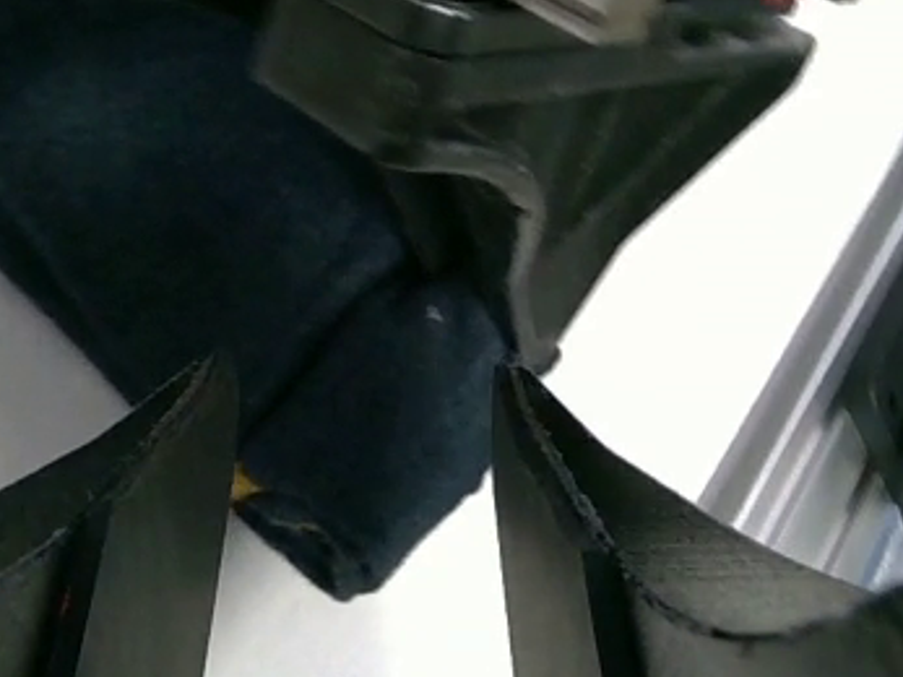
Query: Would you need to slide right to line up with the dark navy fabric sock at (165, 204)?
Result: nope
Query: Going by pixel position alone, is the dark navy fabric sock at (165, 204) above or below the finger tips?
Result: Above.
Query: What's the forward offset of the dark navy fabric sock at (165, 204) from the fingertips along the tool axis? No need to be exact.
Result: About 4 cm.
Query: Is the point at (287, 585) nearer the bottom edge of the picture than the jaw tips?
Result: Yep.
